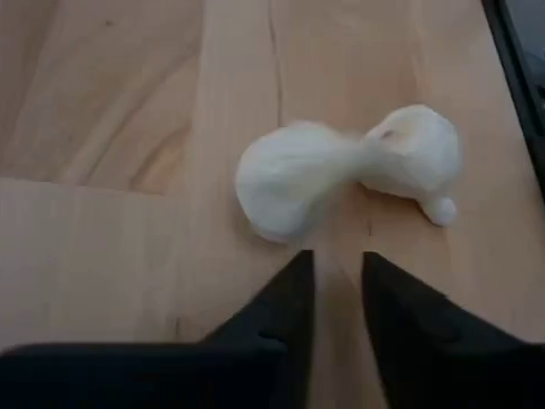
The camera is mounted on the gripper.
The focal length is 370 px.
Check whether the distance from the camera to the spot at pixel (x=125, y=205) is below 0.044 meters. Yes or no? No
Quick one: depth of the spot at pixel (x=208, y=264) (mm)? 105 millimeters
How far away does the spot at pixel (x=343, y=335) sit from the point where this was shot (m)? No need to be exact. 0.10 meters
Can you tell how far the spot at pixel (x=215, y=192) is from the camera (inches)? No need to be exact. 4 inches
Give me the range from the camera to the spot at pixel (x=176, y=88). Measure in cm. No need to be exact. 13 centimeters
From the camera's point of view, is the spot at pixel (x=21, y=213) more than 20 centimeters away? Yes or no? No
